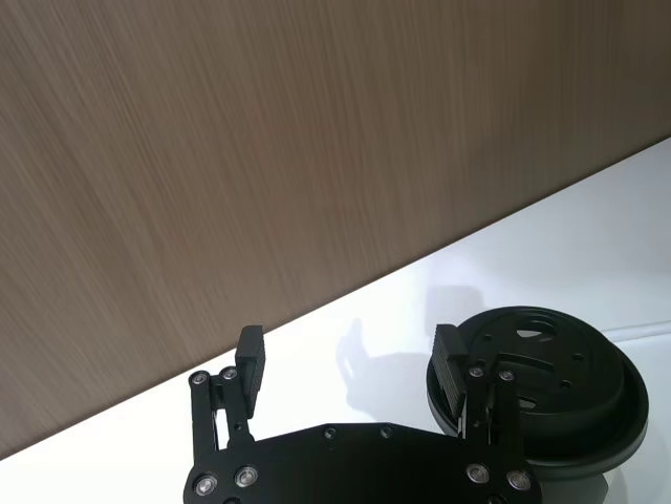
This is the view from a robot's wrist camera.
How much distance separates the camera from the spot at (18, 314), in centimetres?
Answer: 32 centimetres
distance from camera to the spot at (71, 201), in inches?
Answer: 12 inches
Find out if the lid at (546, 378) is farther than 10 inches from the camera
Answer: nope
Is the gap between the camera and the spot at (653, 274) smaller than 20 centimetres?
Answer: nope
